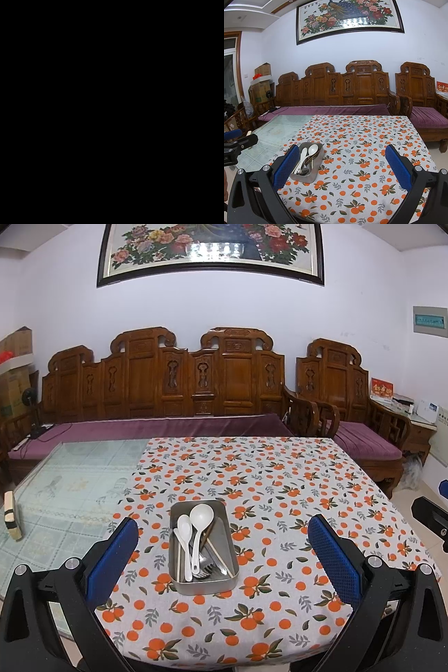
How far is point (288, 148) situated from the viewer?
56.1cm

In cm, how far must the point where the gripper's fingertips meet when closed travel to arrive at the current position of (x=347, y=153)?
39.5

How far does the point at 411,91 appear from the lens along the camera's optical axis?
3.962ft

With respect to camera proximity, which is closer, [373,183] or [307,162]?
[373,183]

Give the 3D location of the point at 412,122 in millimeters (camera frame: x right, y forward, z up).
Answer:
(743, 833, -93)

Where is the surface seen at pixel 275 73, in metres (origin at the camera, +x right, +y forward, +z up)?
(-1.303, 1.915, 0.838)

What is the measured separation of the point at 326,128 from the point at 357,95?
89.9 cm

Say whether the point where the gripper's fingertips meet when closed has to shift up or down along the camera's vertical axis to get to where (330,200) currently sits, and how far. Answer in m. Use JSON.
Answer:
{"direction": "down", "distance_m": 0.255}

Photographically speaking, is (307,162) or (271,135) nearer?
(307,162)

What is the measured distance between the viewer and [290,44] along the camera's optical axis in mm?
1600

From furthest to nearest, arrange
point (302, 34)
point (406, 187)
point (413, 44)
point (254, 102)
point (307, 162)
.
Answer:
point (254, 102) → point (302, 34) → point (413, 44) → point (307, 162) → point (406, 187)

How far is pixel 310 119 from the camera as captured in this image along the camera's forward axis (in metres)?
0.934

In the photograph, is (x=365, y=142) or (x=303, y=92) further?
(x=303, y=92)

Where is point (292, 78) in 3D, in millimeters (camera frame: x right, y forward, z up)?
(-803, 1786, 625)

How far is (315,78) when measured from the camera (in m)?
1.648

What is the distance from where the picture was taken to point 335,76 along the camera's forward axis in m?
1.543

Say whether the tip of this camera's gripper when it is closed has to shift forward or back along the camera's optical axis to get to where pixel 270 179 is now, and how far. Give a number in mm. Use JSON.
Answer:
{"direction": "back", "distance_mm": 69}

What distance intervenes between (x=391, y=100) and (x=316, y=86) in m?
1.133

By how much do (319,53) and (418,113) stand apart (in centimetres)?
164.8

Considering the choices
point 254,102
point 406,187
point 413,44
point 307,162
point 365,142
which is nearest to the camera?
point 406,187

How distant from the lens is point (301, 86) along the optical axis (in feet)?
5.739

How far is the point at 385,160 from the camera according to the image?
403 mm

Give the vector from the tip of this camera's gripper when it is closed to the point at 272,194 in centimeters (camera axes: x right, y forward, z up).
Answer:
(-4.9, -8.6, -0.8)

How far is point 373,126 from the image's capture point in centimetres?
69.5

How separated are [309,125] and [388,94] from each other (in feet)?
3.308

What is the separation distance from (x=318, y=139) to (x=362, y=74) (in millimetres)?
1155

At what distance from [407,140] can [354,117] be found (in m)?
0.478
